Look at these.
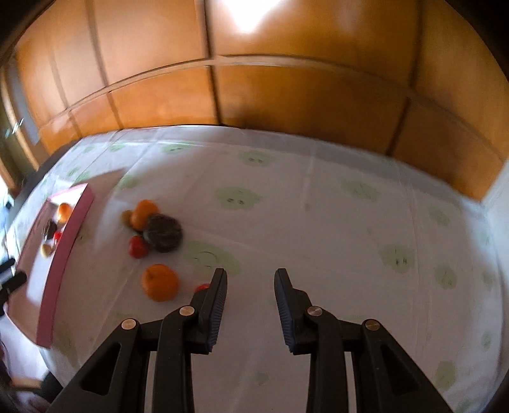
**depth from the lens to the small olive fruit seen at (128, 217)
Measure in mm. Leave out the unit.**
229

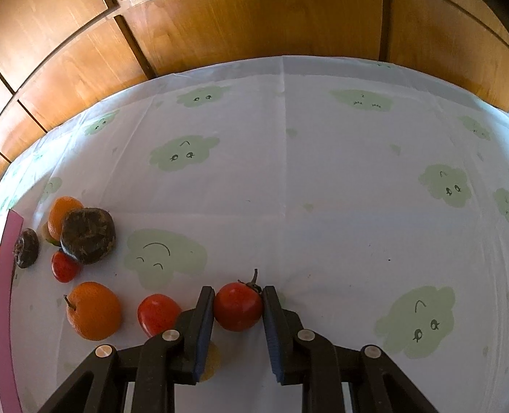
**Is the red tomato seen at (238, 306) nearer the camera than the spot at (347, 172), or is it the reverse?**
red tomato seen at (238, 306)

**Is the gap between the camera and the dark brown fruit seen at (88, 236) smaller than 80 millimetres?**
no

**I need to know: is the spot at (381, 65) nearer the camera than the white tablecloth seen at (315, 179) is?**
no

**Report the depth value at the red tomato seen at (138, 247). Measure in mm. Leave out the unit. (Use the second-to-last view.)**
199

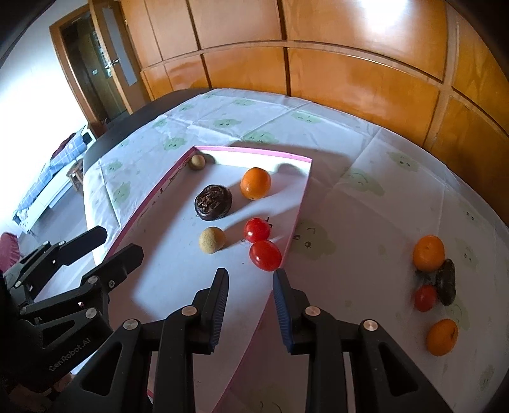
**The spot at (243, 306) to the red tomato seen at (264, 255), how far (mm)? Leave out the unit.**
51

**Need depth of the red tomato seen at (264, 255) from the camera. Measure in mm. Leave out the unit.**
169

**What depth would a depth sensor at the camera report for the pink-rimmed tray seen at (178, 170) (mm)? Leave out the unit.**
270

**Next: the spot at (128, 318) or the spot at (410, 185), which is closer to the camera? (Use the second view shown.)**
spot at (128, 318)

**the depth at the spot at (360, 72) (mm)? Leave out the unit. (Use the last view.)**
270

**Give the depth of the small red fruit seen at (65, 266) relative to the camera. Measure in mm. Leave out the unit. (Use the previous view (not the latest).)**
123

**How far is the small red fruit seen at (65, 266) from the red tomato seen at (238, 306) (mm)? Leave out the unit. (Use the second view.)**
141

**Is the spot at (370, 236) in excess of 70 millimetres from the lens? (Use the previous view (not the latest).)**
yes

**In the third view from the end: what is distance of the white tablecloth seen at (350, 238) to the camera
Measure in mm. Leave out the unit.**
220

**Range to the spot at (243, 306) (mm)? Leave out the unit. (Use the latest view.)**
166

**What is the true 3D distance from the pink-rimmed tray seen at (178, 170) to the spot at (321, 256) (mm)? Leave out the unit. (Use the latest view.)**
226

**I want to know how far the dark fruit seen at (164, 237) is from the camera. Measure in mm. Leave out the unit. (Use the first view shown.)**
201

